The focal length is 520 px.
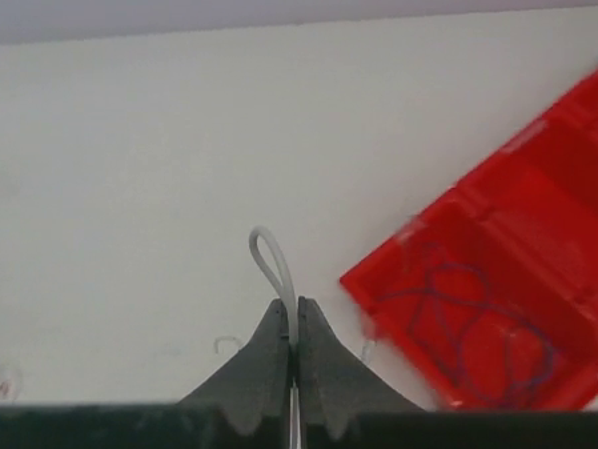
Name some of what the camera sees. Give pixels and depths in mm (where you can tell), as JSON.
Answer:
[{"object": "bin", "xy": [577, 227], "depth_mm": 457}, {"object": "blue cable", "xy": [477, 320]}, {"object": "thin whitish cable", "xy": [283, 269]}]

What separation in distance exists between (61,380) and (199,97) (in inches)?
12.92

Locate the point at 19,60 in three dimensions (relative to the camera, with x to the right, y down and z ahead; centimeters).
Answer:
(-35.5, -20.8, 66.4)

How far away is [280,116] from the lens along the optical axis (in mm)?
564

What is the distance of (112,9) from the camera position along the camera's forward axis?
2.069ft

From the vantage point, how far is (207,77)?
0.605m

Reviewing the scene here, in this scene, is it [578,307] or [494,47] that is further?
[494,47]

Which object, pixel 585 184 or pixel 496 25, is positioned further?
pixel 496 25

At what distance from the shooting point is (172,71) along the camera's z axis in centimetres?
61.9

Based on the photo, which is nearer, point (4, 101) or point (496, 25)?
point (496, 25)

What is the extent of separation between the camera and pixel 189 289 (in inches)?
18.96

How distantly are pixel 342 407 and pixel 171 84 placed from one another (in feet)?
1.927

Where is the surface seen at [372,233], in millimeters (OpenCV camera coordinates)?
(68, 9, 484)

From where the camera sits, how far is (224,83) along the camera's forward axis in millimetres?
598

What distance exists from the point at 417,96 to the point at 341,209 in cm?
15.6

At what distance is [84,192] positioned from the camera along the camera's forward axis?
551mm

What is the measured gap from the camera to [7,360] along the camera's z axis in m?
0.471

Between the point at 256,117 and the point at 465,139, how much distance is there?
0.219 metres
